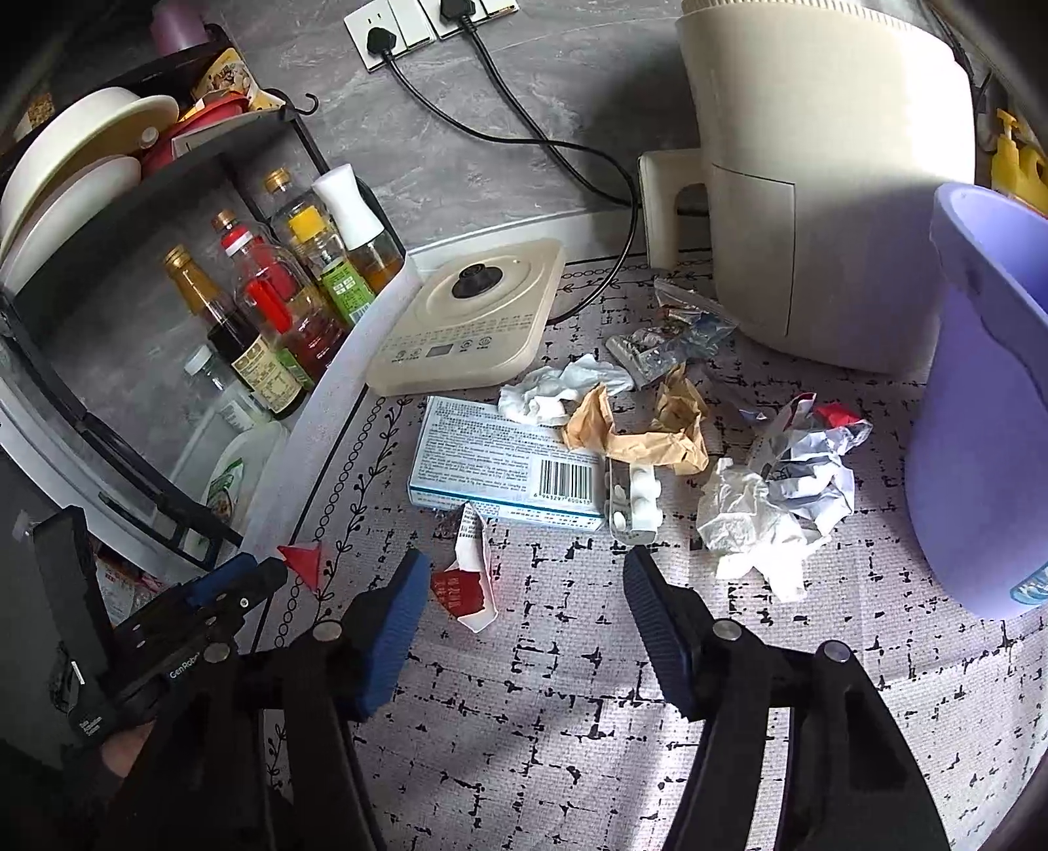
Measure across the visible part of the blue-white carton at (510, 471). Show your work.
Real span ≈ 5.3 cm
Opposite edges: (503, 517), (519, 424)
Span in the image = √((519 - 503)² + (517 - 424)²) = 94 px
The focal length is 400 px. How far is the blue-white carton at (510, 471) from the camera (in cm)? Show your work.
Depth = focal length · real span / span in the image = 400 · 5.3 / 94 = 22.6 cm
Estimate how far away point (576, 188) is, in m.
0.372
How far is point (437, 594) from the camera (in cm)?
20.4
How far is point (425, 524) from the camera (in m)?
0.263
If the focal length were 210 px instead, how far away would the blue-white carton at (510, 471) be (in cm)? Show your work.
Depth = focal length · real span / span in the image = 210 · 5.3 / 94 = 11.8 cm
